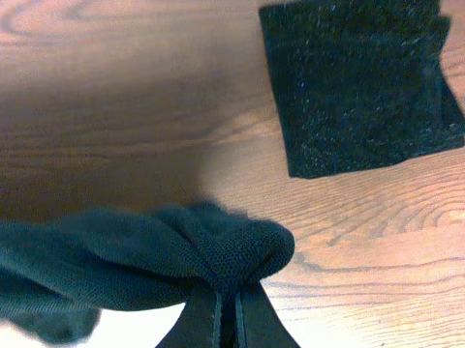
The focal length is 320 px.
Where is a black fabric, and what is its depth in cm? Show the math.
Location: (369, 110)
Opposite edges: (275, 94), (440, 67)
Apparent span = √((440 - 275)² + (94 - 67)²) = 167 px
Actual span ≈ 23.0 cm
Distance from the camera = focal length · actual span / apparent span = 320 · 23.0 / 167 = 44.1 cm
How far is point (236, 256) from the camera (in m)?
0.09
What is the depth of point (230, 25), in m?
0.50
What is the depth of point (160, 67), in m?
0.49
